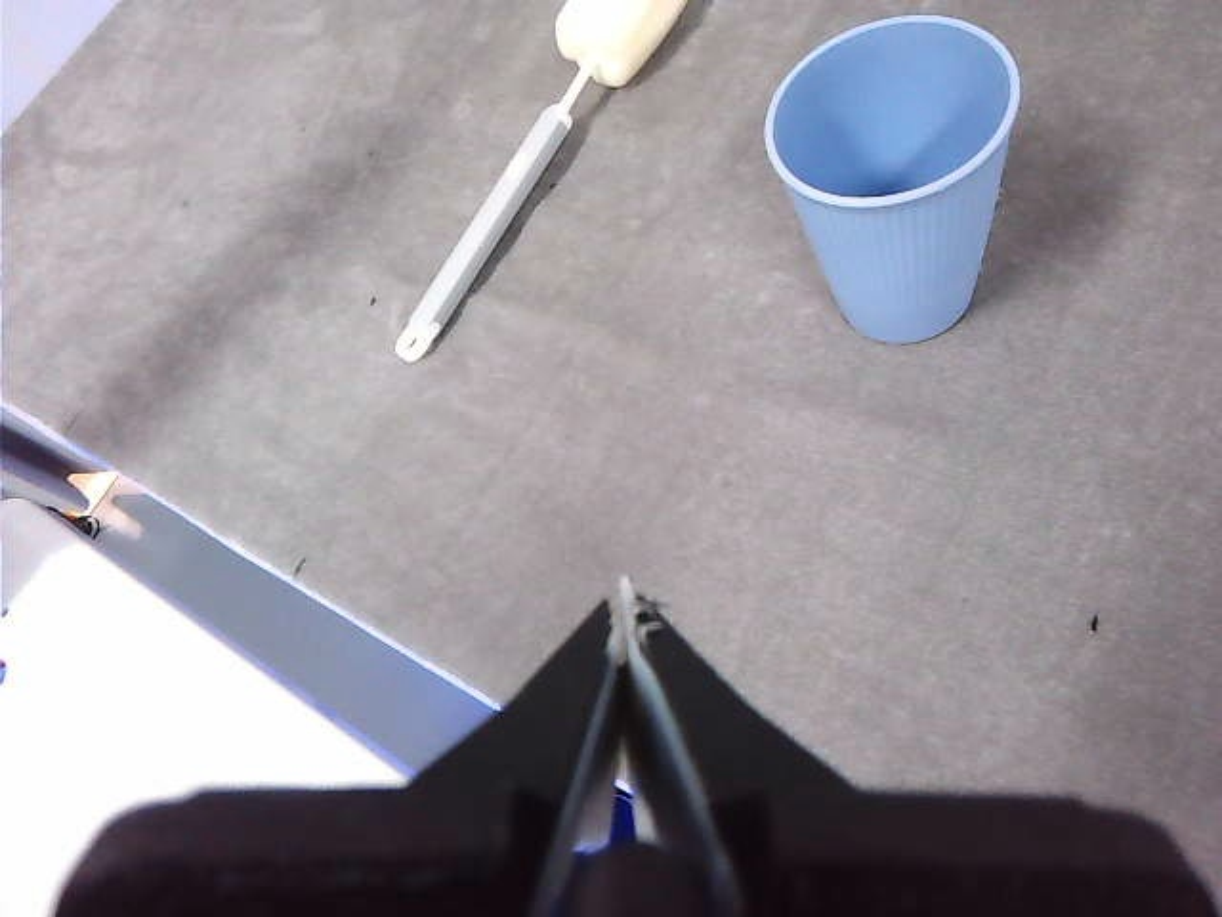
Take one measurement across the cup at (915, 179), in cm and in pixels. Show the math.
True size ≈ 8.2 cm
Opposite edges: (765, 145), (998, 198)
Apparent size = √((998 - 765)² + (198 - 145)²) = 239 px
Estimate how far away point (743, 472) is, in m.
0.369
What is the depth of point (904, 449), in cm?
35.1
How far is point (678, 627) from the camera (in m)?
0.348
